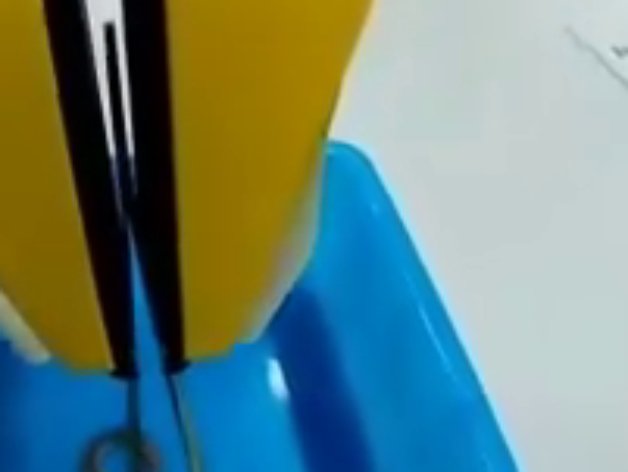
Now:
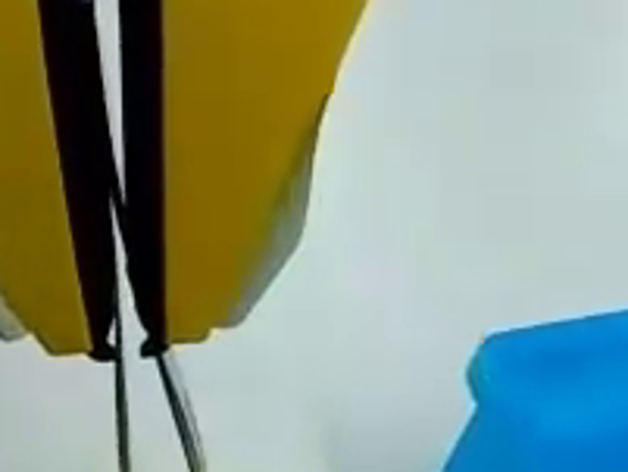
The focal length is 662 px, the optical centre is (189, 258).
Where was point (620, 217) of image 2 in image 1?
hidden
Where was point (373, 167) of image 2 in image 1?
hidden
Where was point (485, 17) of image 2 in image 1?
out of view
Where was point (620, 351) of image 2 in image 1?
hidden
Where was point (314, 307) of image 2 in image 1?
out of view
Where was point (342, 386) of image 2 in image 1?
out of view
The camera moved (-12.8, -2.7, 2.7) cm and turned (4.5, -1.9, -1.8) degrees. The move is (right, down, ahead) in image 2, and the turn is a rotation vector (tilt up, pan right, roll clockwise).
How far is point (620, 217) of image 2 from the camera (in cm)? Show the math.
Match in image 1: hidden, so can't triangulate
Depth by eye ≈ 25.5 cm
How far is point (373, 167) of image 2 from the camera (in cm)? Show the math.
Match in image 1: hidden, so can't triangulate
Depth by eye ≈ 27.5 cm
